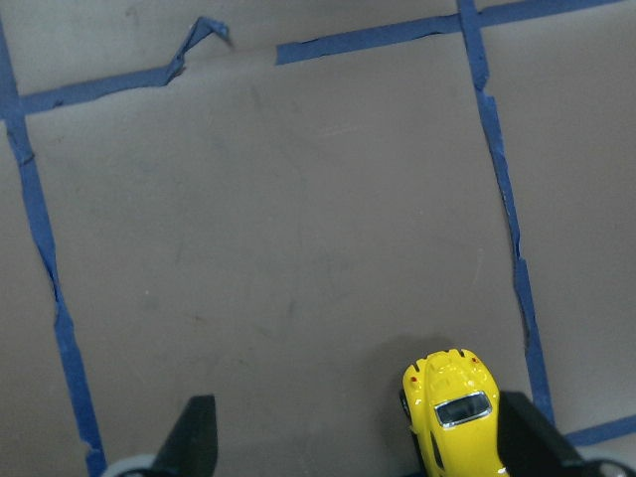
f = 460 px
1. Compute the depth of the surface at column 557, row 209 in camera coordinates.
Approx. 25.0 cm.
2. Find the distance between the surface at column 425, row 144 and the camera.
Approx. 24.4 cm.
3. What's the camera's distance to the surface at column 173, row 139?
Approx. 23.6 cm.
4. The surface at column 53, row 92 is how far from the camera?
Approx. 23.1 cm.
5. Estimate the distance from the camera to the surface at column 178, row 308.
Approx. 23.8 cm.
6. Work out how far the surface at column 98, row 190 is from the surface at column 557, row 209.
Approx. 24.3 cm.
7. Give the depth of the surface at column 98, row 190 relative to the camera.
Approx. 23.4 cm.
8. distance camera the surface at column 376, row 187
Approx. 24.3 cm.
